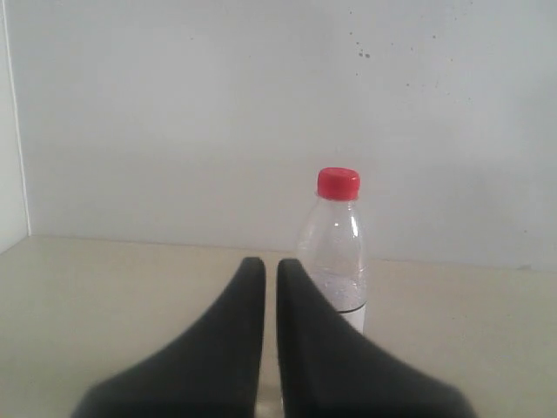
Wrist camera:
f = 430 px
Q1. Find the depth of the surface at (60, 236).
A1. Approximately 725 millimeters

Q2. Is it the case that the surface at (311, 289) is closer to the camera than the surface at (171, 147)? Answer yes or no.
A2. Yes

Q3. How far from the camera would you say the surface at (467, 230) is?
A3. Approximately 674 millimeters

